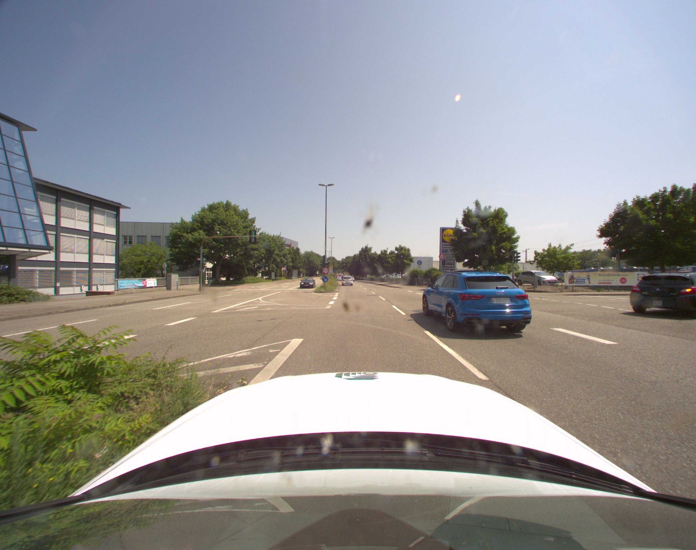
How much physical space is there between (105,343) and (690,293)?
13.9 metres

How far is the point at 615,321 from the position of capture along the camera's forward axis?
7894 millimetres

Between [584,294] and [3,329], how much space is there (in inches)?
1112

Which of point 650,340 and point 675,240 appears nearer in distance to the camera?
point 650,340

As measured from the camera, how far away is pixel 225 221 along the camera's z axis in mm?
46022

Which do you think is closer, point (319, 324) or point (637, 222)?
point (319, 324)

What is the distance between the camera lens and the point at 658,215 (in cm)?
2144

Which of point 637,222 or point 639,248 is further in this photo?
point 639,248

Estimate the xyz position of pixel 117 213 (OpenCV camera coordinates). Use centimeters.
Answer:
(-2970, -754, 3287)

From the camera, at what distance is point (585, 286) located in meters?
22.1

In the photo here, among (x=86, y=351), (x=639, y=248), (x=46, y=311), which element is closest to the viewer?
(x=86, y=351)

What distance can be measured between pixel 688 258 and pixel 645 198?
5.68m

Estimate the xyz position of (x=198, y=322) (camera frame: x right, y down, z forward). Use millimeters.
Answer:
(-5185, 1613, 8738)

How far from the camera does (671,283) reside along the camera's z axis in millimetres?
8488

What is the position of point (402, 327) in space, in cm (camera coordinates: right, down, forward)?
(140, 152, 742)

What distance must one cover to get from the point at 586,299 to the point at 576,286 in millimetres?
9921

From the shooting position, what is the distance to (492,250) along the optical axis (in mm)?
25442

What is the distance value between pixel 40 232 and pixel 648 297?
35.0 meters

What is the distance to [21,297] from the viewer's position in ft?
43.4

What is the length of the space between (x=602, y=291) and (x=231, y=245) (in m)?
53.3

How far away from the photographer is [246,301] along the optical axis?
16.0 meters

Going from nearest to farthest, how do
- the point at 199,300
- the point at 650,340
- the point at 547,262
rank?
the point at 650,340 → the point at 199,300 → the point at 547,262

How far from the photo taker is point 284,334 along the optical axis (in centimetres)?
674
